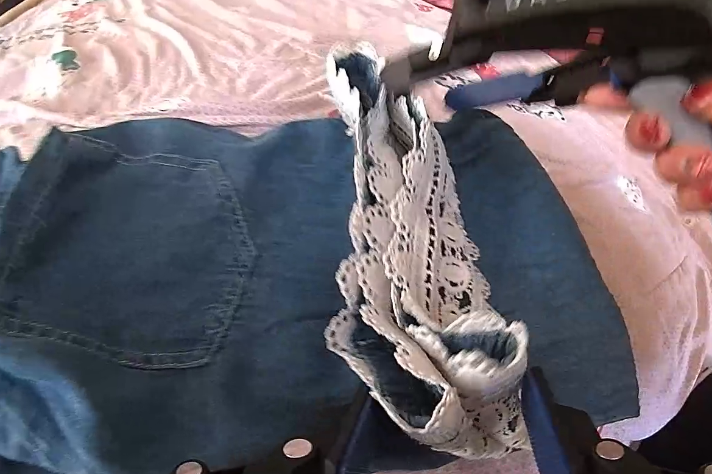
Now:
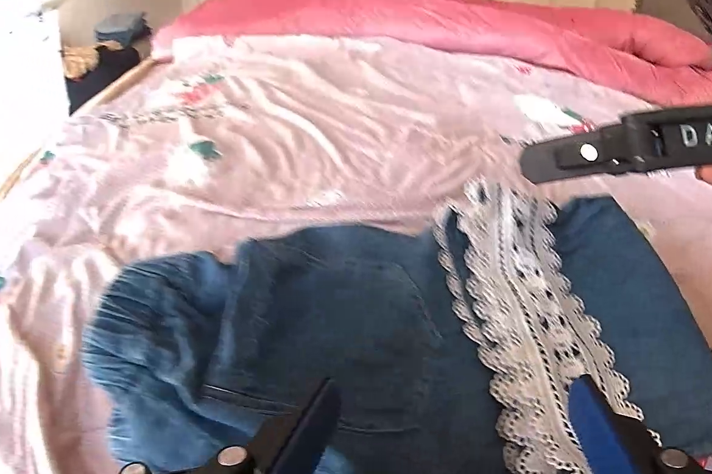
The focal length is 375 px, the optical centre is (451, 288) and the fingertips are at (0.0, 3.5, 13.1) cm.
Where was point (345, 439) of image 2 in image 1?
[107, 376]
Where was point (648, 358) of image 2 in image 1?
[535, 296]
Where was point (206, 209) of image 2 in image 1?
[50, 120]
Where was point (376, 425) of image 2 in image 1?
[155, 359]
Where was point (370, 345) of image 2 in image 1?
[162, 256]
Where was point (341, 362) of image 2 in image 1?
[122, 276]
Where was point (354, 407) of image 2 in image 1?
[130, 334]
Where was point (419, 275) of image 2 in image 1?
[239, 174]
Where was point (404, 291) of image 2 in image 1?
[214, 191]
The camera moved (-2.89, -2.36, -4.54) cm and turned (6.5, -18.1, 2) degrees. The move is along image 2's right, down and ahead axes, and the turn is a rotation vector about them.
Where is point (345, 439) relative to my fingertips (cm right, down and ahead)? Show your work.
In image 1: (107, 376)
Lens distortion: too large to triangulate
Depth ~ 14.4 cm
Right of the camera ~ -4.5 cm
Down from the camera ~ 6.4 cm
From the fingertips = (right, down, depth) - fingertips = (-4.5, 6.4, 14.4) - (0.0, 3.5, 13.1) = (-4.5, 2.9, 1.3) cm
Between the fingers? no
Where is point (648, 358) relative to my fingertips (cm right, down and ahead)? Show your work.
In image 1: (535, 296)
Lens distortion: too large to triangulate
Depth ~ 20.1 cm
Right of the camera ~ 11.9 cm
Down from the camera ~ 4.2 cm
From the fingertips = (right, down, depth) - fingertips = (11.9, 4.2, 20.1) - (0.0, 3.5, 13.1) = (11.9, 0.7, 7.0) cm
Between the fingers? no
